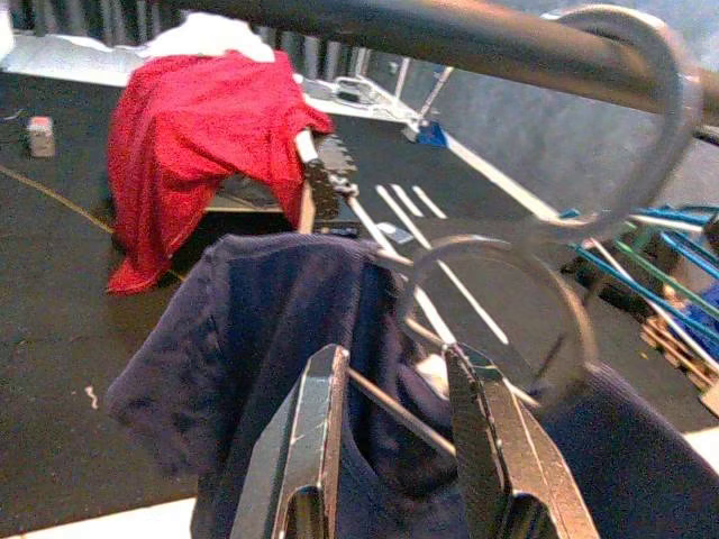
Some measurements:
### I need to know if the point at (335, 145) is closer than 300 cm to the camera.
yep

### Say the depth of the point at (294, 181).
118.0 cm

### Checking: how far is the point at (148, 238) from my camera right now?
118.4 cm

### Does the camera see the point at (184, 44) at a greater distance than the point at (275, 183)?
yep

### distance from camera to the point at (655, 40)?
12.6 cm

